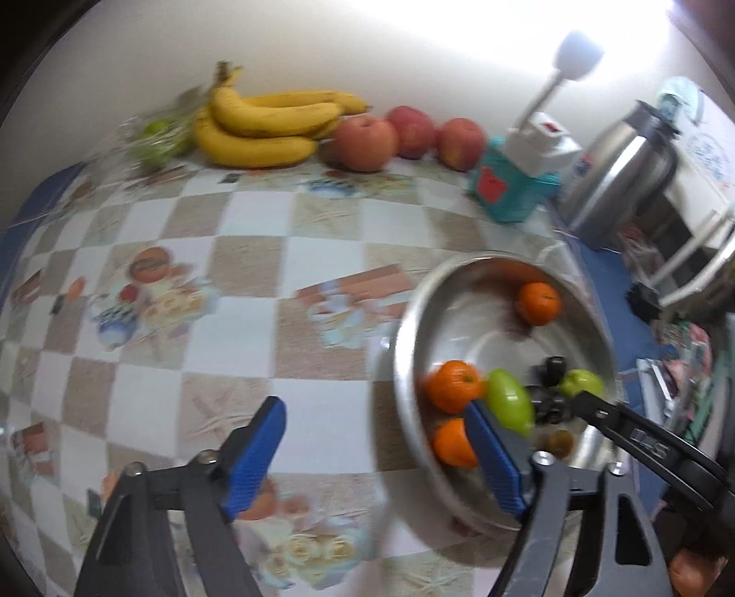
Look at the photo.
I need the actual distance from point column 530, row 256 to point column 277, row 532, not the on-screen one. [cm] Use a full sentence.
The vector from point column 530, row 256 to point column 277, row 532 has a length of 35.4 cm.
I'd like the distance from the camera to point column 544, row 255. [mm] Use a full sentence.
Point column 544, row 255 lies at roughly 294 mm from the camera.
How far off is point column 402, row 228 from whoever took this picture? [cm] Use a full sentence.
The depth of point column 402, row 228 is 25.8 cm.
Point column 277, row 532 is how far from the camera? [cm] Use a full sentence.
The range from the camera to point column 277, row 532 is 13.0 cm.
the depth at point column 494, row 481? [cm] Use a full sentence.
The estimated depth of point column 494, row 481 from the camera is 7.6 cm.
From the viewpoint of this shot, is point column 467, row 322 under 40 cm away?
Yep
